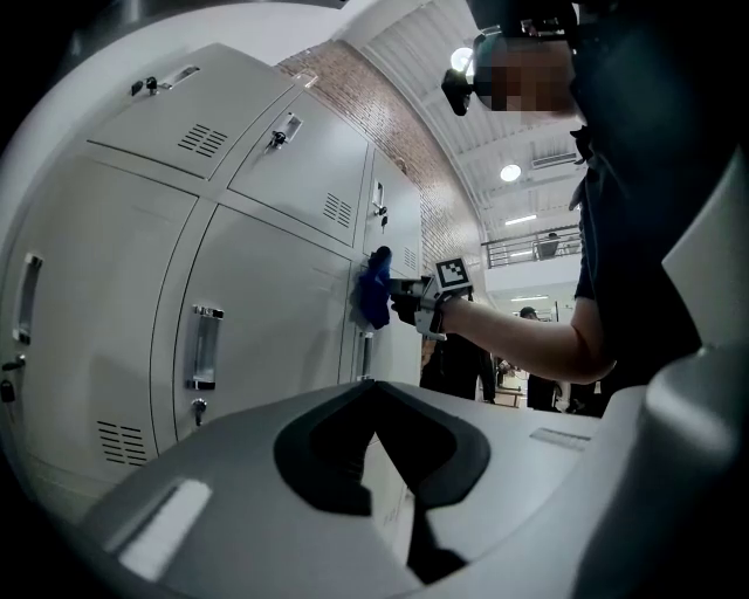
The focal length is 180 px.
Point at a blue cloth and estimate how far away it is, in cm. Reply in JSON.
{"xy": [376, 280], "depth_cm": 36.9}
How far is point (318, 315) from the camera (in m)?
0.302
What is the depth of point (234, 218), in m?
0.208
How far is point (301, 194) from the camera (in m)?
0.295
